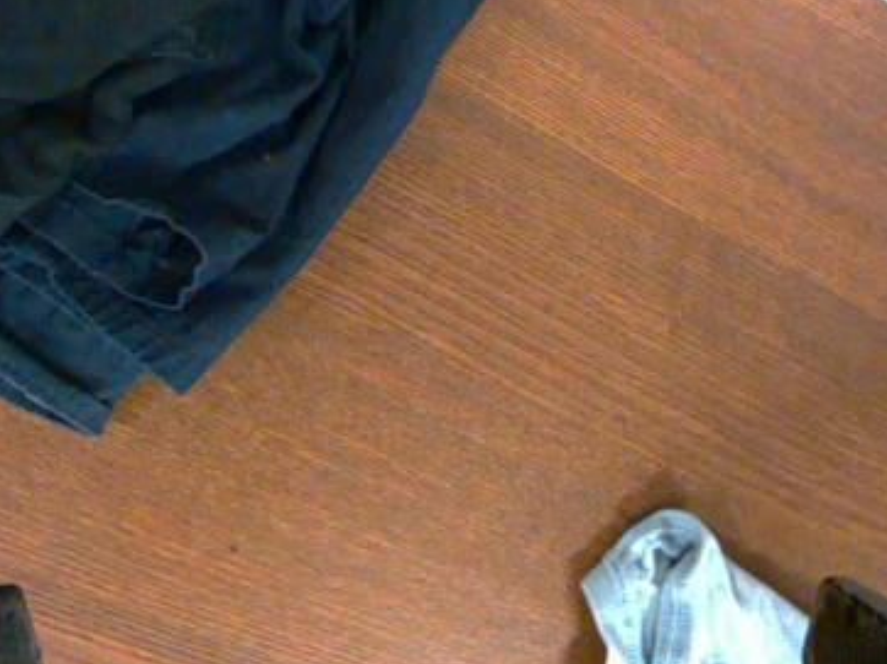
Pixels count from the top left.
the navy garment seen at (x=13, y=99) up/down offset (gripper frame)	up: 3.4 cm
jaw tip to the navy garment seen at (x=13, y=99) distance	22.0 cm
